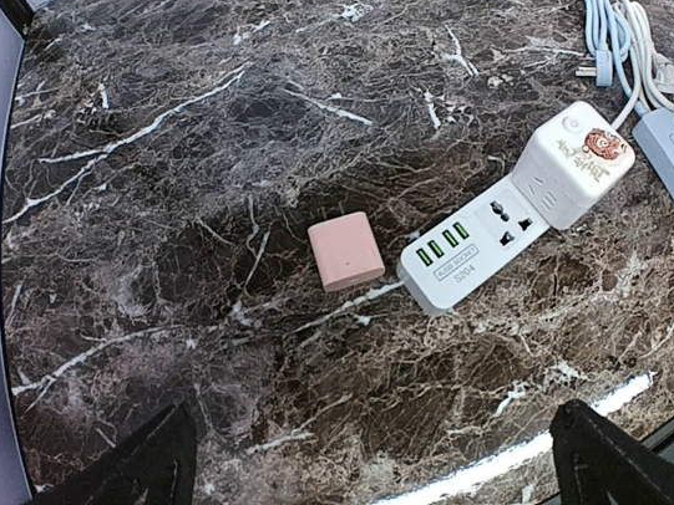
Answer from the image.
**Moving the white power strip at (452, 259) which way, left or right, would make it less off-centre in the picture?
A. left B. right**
A

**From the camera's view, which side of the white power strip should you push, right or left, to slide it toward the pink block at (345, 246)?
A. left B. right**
B

